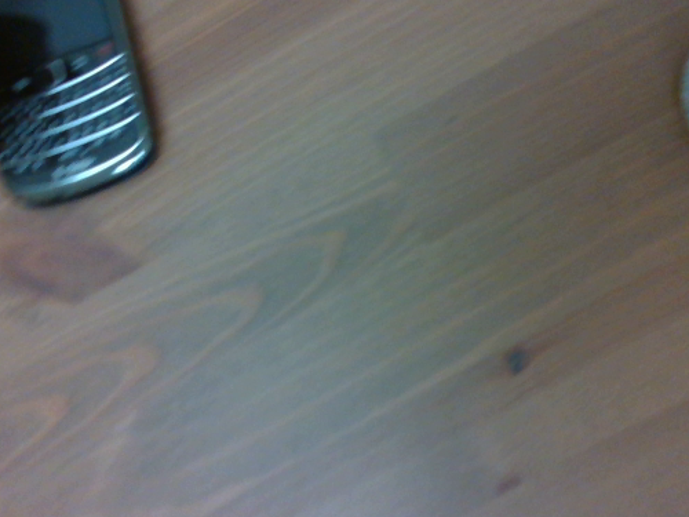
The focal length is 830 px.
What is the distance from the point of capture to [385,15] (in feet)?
1.05

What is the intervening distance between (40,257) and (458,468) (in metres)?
0.18

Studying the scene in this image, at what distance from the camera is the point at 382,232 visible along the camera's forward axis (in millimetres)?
316

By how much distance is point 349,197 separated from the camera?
1.042 feet

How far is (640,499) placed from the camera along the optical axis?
300 mm

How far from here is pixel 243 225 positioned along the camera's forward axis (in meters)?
0.32

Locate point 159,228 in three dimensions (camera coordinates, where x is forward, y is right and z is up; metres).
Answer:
(0.325, -0.072, 0.012)

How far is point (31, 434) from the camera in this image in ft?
1.07

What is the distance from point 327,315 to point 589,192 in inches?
4.22

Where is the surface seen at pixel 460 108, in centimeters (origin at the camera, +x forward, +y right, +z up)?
(31.5, 4.4, 5.7)

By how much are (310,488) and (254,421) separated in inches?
1.30

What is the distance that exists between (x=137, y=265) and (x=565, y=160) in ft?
0.55

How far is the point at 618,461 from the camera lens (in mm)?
301

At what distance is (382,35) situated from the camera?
0.32m

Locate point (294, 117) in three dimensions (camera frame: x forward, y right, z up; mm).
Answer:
(321, -19, 54)

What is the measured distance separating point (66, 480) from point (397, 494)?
0.13m

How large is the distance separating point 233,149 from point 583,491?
0.596 feet

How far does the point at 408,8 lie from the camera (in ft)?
1.05
